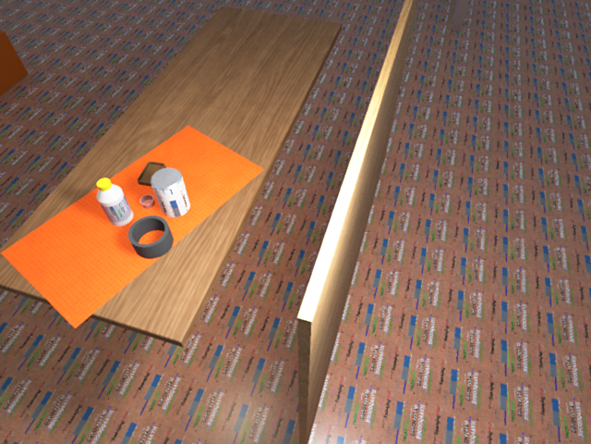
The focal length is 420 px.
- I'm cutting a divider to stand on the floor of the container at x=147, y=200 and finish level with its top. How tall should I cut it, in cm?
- 1.4 cm.
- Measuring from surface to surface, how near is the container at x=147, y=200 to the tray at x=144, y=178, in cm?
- 4.5 cm.
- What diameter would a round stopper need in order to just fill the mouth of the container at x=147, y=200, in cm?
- 3.1 cm.
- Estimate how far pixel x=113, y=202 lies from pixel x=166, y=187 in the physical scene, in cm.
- 13.2 cm.
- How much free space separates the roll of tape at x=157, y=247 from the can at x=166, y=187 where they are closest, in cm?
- 3.4 cm.
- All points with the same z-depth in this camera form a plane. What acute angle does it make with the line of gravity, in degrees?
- 51°.
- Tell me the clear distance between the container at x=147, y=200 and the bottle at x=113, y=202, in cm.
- 2.7 cm.
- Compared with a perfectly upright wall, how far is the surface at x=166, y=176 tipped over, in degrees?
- 90°.
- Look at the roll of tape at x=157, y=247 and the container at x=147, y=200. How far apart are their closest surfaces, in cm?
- 6.6 cm.
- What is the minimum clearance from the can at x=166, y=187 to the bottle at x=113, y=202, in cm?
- 7.2 cm.
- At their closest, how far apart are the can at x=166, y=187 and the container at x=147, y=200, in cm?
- 2.0 cm.
